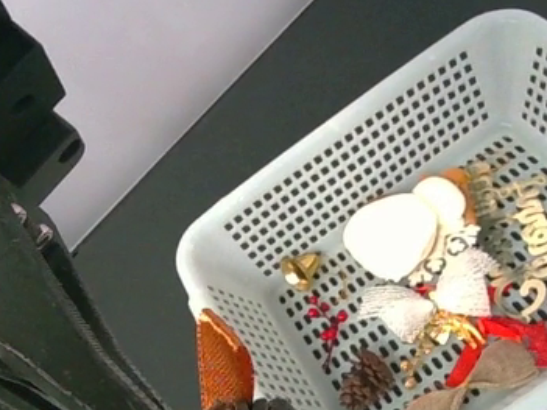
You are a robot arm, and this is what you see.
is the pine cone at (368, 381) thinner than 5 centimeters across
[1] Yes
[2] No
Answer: 1
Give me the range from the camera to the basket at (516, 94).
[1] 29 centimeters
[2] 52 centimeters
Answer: 2
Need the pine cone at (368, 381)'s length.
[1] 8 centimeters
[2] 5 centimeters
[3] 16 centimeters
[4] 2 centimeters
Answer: 2
